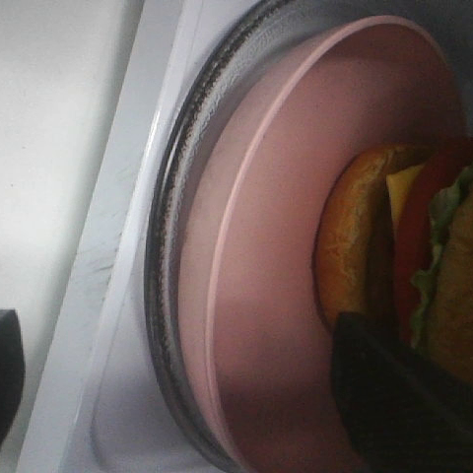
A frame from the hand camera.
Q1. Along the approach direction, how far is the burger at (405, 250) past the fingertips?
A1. Roughly 0.075 m.

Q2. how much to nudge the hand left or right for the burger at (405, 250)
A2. It's 0.091 m to the right.

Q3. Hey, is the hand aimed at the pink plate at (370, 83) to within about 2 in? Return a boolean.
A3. false

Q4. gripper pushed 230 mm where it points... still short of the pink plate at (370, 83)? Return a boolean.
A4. false

